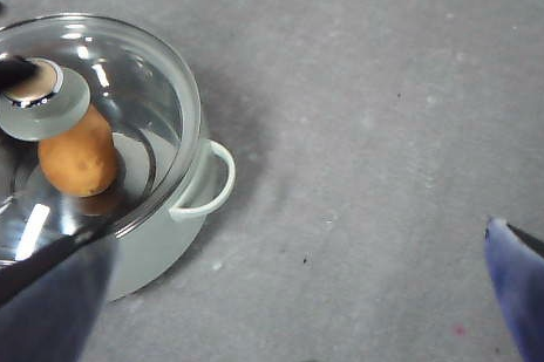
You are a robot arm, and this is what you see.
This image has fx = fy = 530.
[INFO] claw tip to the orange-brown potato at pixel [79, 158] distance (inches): 15.0
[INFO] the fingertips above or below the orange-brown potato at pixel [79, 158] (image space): below
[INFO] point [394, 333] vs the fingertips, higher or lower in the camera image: lower
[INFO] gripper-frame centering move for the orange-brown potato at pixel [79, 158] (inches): left by 7.6; down by 4.7
